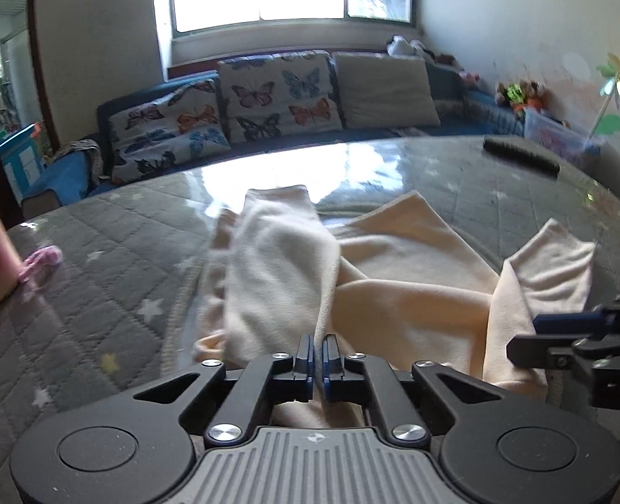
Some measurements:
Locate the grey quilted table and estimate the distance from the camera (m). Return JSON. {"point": [103, 239], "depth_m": 0.329}
